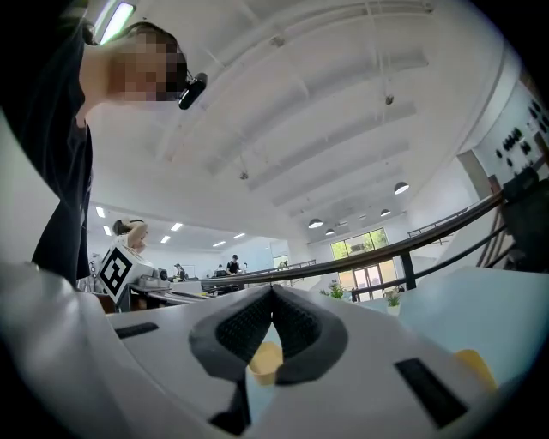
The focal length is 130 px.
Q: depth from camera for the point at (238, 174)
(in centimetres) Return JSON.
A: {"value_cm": 342.4}
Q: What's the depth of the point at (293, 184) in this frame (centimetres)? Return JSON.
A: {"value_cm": 433.7}
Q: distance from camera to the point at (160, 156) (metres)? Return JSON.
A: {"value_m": 1.980}
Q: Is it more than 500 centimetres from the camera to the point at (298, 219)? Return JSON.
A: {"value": true}
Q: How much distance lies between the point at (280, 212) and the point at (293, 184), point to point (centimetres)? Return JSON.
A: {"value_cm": 147.6}
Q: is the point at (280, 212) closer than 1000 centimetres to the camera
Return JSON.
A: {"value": true}
